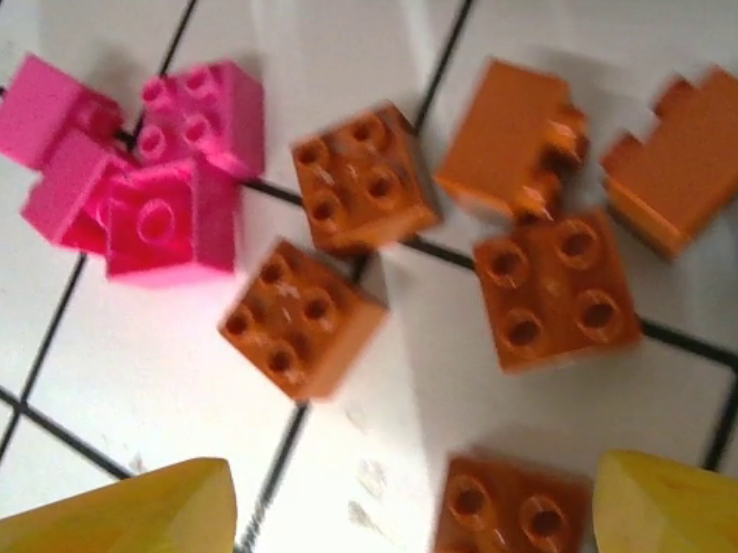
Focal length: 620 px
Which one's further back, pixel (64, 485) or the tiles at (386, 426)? Pixel (64, 485) is farther.
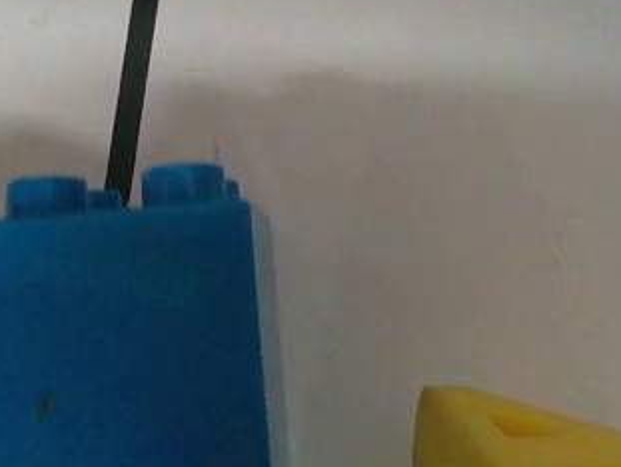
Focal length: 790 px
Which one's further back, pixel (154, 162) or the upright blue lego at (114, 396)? Pixel (154, 162) is farther.
